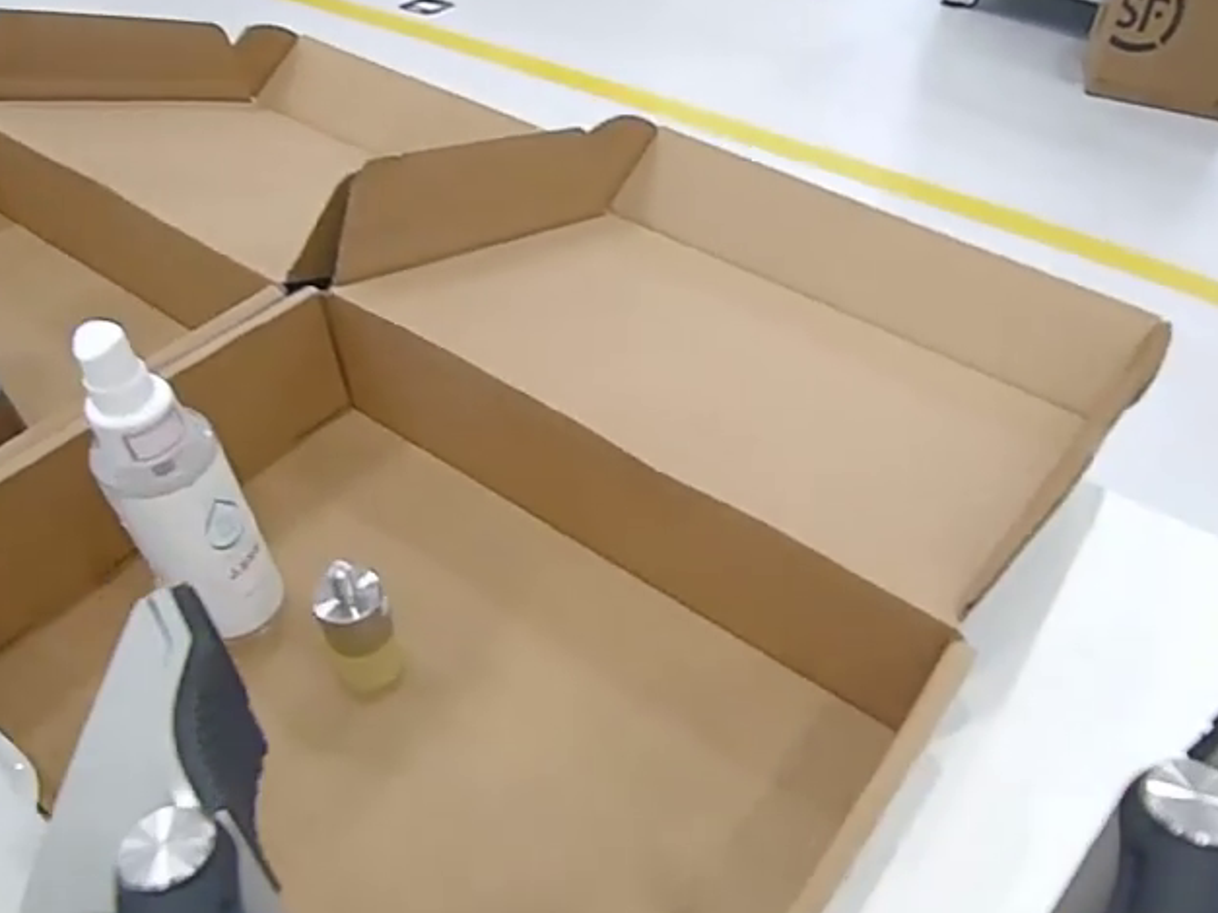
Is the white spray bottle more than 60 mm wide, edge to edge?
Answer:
No
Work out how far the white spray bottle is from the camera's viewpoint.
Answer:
Close to 307 mm.
